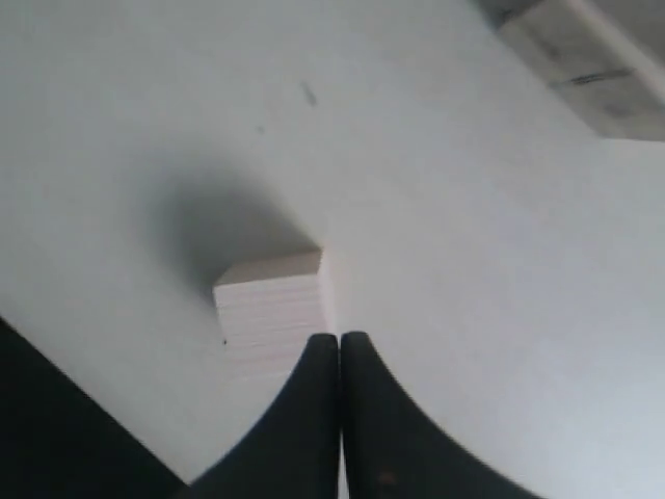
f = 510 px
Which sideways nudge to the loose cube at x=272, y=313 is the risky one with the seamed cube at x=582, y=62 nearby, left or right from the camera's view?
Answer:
right
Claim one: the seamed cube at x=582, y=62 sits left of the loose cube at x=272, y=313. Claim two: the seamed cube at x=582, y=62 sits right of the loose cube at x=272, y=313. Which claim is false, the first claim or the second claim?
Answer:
the first claim
